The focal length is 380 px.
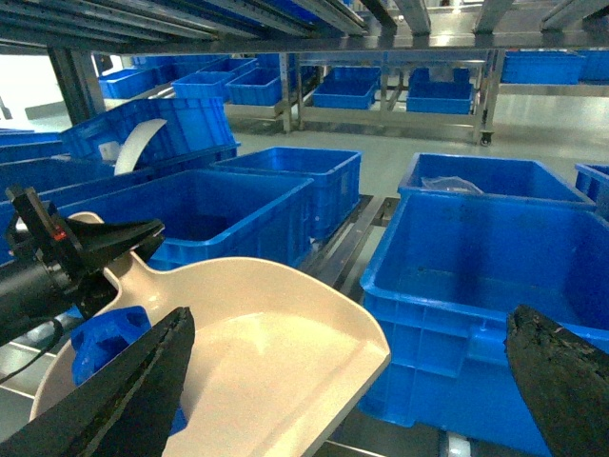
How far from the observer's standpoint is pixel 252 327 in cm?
33.8

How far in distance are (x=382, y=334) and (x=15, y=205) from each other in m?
0.301

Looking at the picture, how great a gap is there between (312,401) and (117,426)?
0.225 meters

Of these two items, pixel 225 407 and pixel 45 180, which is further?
pixel 45 180

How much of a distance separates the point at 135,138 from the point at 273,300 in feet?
2.426

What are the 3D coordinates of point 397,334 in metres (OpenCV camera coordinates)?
(0.087, 0.099, 0.384)

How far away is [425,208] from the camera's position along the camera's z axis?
76.4 centimetres

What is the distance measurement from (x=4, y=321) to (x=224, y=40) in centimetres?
109.5

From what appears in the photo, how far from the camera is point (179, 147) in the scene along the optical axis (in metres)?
1.066

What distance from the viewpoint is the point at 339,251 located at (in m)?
0.845

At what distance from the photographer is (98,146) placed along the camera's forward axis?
102.8cm

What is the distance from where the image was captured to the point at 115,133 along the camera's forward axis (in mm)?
999

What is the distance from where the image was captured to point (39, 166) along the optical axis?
3.236ft

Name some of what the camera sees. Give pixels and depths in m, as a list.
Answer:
- tray (276, 352): 0.313 m
- open blue crate (476, 267): 0.774 m

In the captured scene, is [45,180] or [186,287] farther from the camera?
[45,180]

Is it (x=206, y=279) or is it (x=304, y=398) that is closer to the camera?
(x=304, y=398)

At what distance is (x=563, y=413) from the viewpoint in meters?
0.079

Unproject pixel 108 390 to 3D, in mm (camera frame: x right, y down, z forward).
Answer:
(-36, 28, 68)
